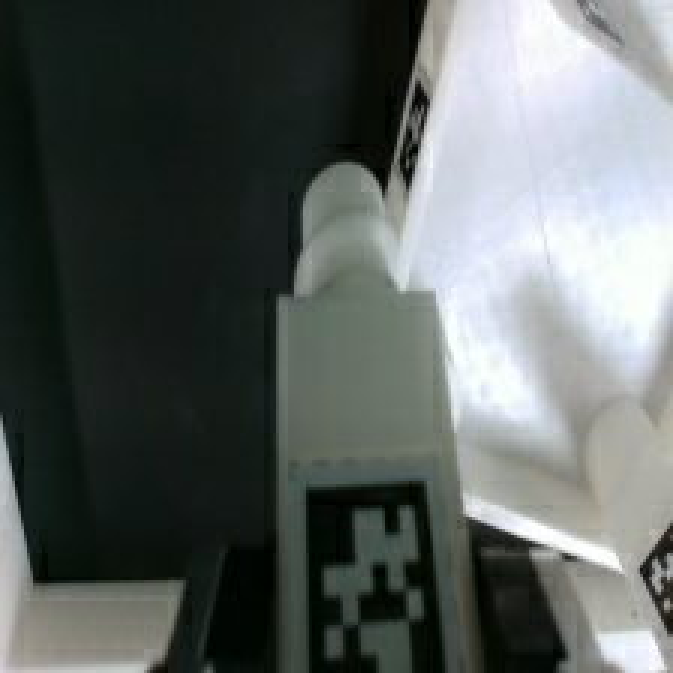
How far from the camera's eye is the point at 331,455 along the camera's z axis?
0.075 m

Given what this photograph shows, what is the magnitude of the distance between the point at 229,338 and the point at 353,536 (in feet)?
0.503

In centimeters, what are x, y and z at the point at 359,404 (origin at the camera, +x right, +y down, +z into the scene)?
(0.3, 0.7, 7.7)

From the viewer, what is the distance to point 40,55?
176 mm

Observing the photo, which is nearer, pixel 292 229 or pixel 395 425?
pixel 395 425

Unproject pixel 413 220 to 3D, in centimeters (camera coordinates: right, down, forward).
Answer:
(2.7, -2.3, 17.7)

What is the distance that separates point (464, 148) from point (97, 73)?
0.144 meters

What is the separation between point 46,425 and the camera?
22.0 centimetres

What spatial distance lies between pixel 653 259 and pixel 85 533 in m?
0.281

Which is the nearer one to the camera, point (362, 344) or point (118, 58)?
point (362, 344)

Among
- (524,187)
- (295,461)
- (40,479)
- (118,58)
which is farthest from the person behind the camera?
(40,479)

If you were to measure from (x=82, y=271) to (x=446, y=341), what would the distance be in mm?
159

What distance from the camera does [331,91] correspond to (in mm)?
188

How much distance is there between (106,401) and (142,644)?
2.71 inches

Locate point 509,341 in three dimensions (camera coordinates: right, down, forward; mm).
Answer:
(79, 3, 223)

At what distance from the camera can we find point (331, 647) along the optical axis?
67 mm

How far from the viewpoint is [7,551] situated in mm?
224

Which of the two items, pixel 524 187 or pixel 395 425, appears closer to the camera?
pixel 395 425

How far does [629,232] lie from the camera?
0.212 meters

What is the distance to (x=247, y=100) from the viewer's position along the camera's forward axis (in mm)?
186

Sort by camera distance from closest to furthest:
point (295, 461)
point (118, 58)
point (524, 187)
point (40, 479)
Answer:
point (295, 461) < point (118, 58) < point (524, 187) < point (40, 479)

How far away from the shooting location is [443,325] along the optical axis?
21.8 cm

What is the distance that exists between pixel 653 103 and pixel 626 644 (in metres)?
0.160
